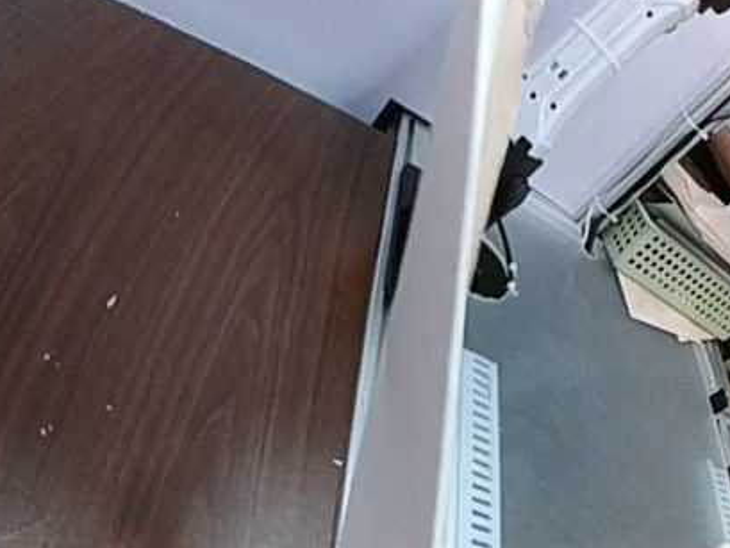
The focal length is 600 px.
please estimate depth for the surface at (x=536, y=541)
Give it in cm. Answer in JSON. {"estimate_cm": 41.5}
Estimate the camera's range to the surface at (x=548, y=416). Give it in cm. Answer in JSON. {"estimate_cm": 51.2}
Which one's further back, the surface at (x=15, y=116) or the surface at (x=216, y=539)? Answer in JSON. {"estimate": "surface at (x=15, y=116)"}
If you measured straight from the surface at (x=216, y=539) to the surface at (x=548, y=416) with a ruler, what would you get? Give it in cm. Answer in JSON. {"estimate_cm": 32.2}
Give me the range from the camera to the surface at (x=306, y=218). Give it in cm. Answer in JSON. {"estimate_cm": 52.1}
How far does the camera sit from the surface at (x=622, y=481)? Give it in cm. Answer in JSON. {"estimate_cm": 50.6}
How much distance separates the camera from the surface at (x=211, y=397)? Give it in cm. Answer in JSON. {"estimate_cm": 36.9}
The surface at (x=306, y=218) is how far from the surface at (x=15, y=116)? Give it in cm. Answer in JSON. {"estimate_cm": 26.6}
